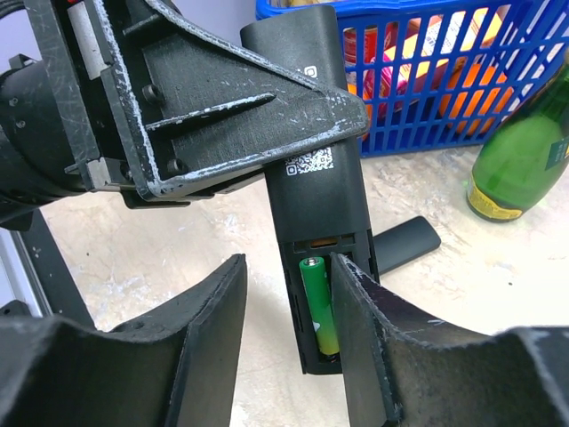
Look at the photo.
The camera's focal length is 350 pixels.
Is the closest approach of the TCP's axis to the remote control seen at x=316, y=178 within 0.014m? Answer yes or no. No.
